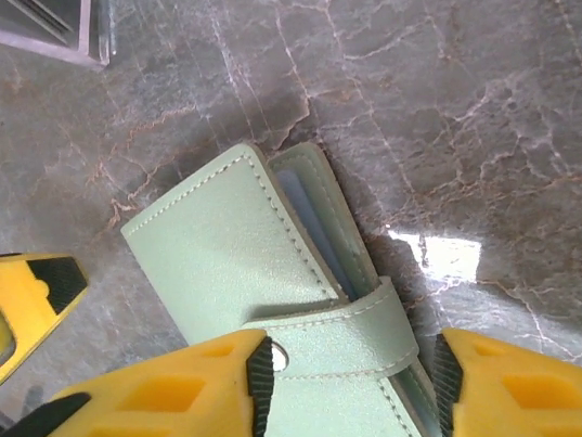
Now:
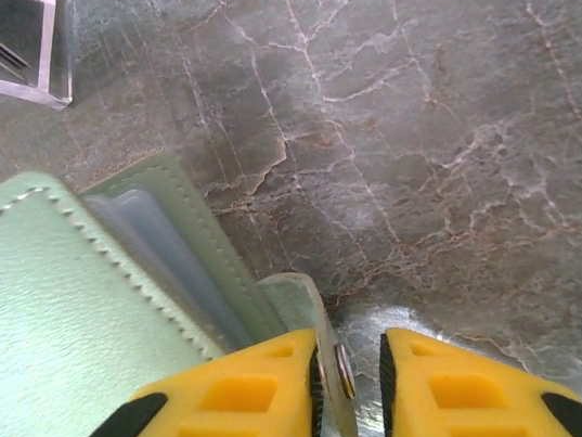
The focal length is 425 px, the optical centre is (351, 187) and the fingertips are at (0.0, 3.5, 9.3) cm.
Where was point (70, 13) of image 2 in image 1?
out of view
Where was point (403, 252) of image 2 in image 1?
[418, 201]
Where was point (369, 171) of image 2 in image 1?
[386, 126]
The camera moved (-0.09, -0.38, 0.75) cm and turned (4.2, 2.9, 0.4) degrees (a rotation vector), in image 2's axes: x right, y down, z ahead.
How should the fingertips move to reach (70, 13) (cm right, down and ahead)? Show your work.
Match in image 1: out of view, so can't triangulate
Estimated depth ~ 12.2 cm
Right of the camera ~ -8.2 cm
Down from the camera ~ -5.1 cm
Offset = (right, down, depth) - fingertips = (-8.2, -5.1, 12.2) - (0.0, 3.5, 9.3) = (-8.2, -8.6, 2.9) cm
Between the fingers? no
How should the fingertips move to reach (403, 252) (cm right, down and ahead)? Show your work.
Match in image 1: (418, 201)
Lens distortion: small
Without the rotation = (418, 201) rotated by (-4.2, -2.9, -0.4) degrees = (397, 232)
Parallax in y = 232 - 252 = -20 px
Pixels from centre = 232 - 187 = 45 px
Depth = (focal length * move down - pixels from centre * move ahead) / parallax = (425 * (-0.38) - 45 * 0.75) / (-20) = (-161.5 - 33.75) / (-20) = -195.25 / (-20) = 9.8 cm
Right of the camera = (x - centre x) * depth / focal length = (403 - 351) * 9.8 / 425 = 1.2 cm
Down from the camera = (y - centre y) * depth / focal length = (252 - 187) * 9.8 / 425 = 1.5 cm
Offset = (right, down, depth) - fingertips = (1.2, 1.5, 9.8) - (0.0, 3.5, 9.3) = (1.2, -2.0, 0.5) cm
Between the fingers? maybe
